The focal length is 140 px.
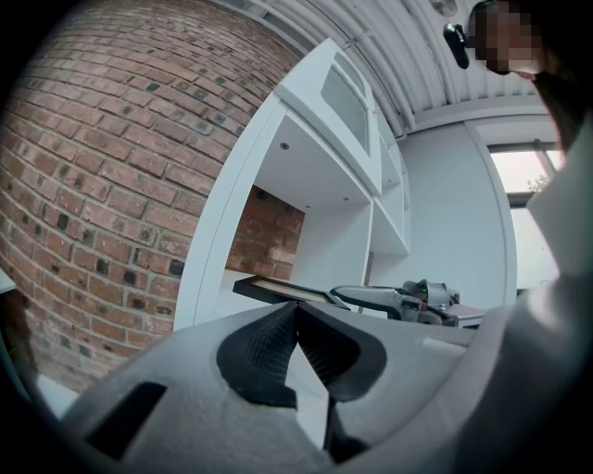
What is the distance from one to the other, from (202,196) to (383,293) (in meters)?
0.454

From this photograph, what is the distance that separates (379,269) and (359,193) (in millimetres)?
782

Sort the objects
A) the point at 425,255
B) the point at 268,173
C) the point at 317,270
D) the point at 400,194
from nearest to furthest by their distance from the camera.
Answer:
the point at 268,173, the point at 317,270, the point at 400,194, the point at 425,255

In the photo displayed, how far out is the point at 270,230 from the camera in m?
0.478

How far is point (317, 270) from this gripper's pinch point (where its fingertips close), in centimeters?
25.7

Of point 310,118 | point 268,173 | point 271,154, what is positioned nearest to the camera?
point 310,118

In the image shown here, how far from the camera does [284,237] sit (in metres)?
0.519

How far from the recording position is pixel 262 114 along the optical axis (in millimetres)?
128

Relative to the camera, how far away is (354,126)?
318 millimetres

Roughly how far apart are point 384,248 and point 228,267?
0.792 meters

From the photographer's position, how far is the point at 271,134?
0.137 meters

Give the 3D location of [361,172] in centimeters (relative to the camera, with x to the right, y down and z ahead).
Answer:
(12.7, -12.3, 24.8)

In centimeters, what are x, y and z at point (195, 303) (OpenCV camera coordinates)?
(-8.1, 5.5, 9.1)

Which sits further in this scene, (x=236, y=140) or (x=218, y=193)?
(x=236, y=140)

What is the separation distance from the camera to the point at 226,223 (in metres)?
0.109

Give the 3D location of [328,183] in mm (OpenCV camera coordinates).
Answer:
(66, -108, 280)

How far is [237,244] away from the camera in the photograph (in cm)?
40.6

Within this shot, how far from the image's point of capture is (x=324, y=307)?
94 mm

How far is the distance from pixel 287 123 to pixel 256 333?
22.7 cm

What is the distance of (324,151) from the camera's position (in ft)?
0.651

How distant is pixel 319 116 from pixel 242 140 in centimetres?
12.4

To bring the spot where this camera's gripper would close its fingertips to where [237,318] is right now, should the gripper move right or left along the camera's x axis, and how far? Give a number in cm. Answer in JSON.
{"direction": "left", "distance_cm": 4.6}

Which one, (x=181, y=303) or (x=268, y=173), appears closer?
(x=181, y=303)

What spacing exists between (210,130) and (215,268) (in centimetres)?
47.1

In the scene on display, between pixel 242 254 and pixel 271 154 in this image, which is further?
pixel 242 254

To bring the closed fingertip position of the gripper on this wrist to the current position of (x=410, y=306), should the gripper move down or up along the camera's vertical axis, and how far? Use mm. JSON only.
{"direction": "down", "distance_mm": 34}

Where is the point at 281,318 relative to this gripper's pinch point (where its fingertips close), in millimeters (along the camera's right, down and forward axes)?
(-18, 0, -29)
